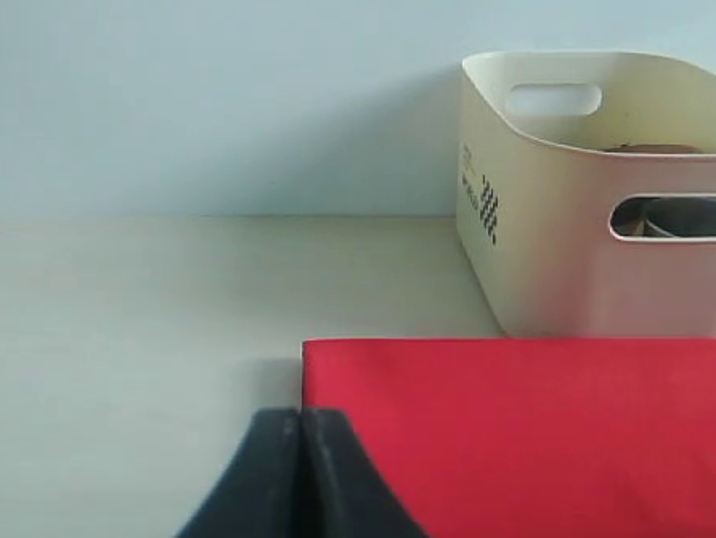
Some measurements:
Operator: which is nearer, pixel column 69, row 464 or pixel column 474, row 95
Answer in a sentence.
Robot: Between pixel column 474, row 95 and pixel column 69, row 464, the nearer to the camera turns out to be pixel column 69, row 464.
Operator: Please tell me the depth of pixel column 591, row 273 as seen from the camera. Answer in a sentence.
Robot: In camera coordinates, pixel column 591, row 273 has a depth of 453 millimetres.
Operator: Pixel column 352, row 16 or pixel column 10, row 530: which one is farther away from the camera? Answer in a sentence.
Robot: Ranking pixel column 352, row 16 and pixel column 10, row 530 by depth, the farther comes out as pixel column 352, row 16.
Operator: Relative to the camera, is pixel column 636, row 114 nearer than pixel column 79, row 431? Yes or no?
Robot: No.
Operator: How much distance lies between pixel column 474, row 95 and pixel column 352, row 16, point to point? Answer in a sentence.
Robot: Pixel column 474, row 95 and pixel column 352, row 16 are 122 millimetres apart.
